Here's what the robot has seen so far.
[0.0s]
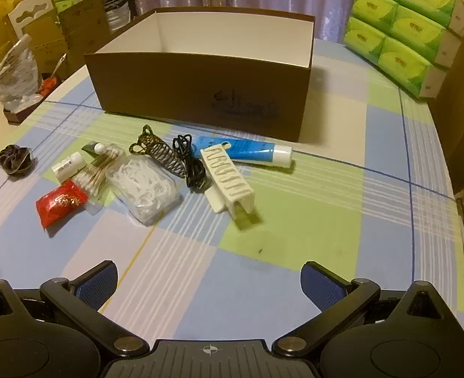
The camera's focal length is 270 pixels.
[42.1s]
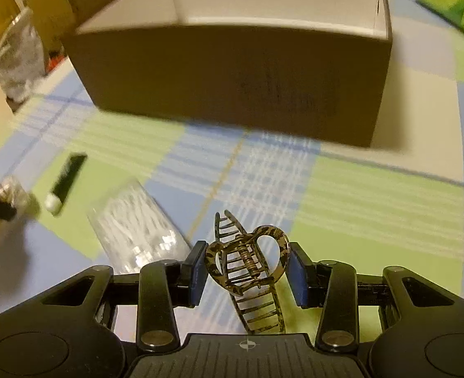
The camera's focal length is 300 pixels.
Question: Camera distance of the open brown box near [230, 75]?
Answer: 10.1 inches

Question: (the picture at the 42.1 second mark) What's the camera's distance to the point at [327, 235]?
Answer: 9.1 inches

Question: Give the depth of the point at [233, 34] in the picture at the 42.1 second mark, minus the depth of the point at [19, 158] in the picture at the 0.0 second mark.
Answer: -4.7 inches

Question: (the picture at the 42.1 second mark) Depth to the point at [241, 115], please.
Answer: 11.6 inches

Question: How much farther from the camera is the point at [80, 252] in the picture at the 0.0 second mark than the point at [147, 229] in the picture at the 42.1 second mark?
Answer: 1.7 inches

